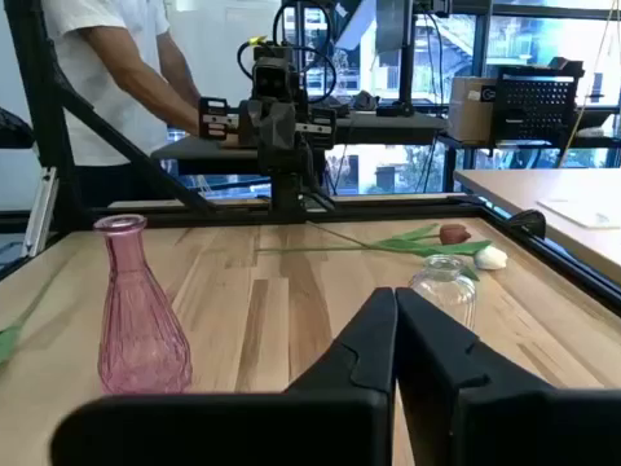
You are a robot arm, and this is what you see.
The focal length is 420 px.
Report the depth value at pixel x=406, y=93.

Maybe 132.2 cm.

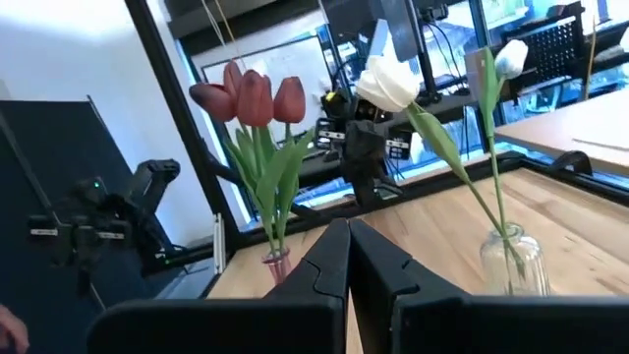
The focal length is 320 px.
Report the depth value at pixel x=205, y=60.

Maybe 324.1 cm.

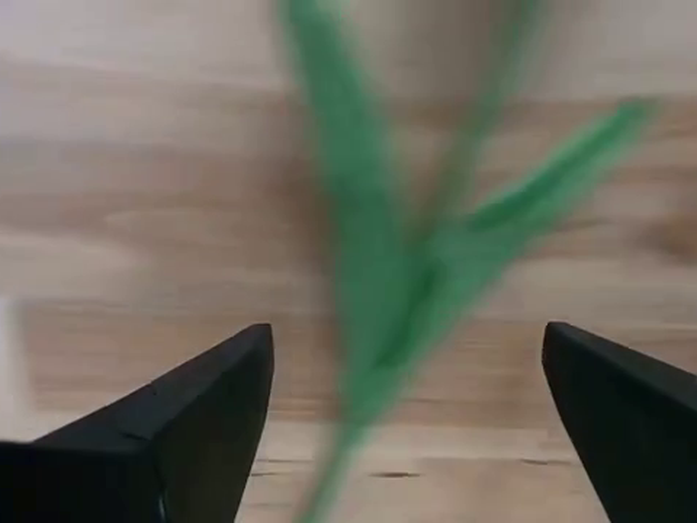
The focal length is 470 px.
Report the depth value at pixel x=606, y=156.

Maybe 10.4 cm.

